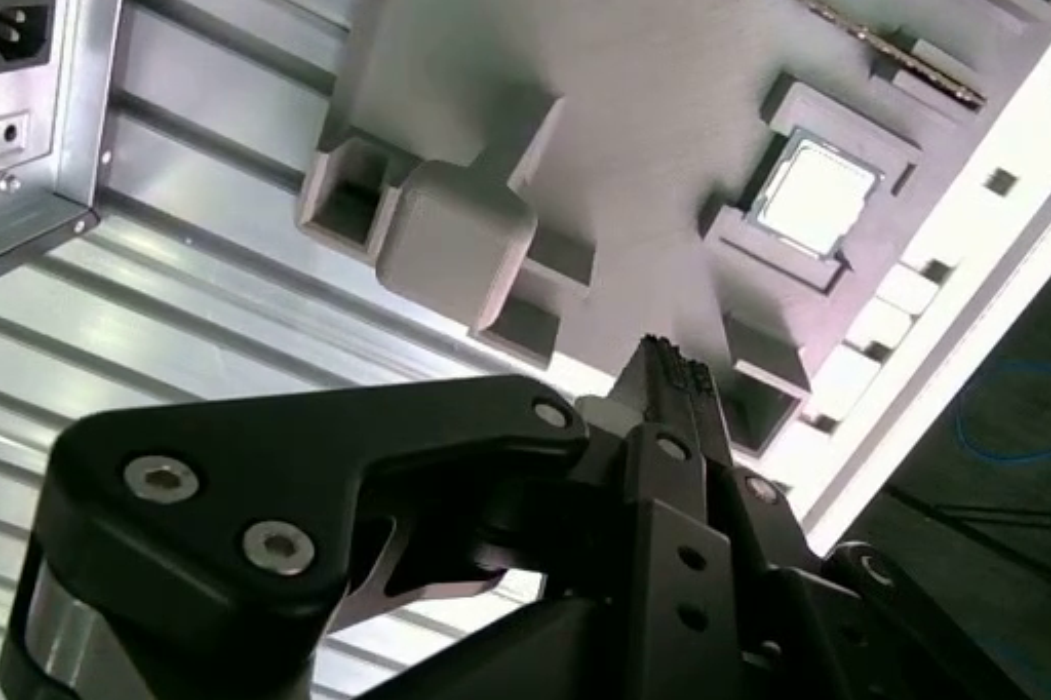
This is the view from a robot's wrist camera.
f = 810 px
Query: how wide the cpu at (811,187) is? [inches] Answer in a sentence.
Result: The estimated width of the cpu at (811,187) is 1.4 in.
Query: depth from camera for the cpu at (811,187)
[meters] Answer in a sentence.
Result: The cpu at (811,187) has a depth from the camera of 0.291 m.
